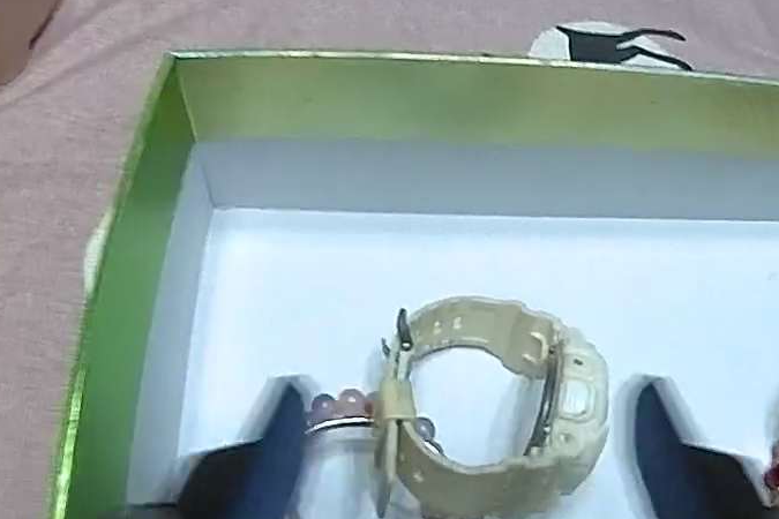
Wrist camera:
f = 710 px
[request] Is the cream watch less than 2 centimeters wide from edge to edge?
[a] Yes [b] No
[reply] [b] No
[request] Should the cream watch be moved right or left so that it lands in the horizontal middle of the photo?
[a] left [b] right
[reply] [a] left
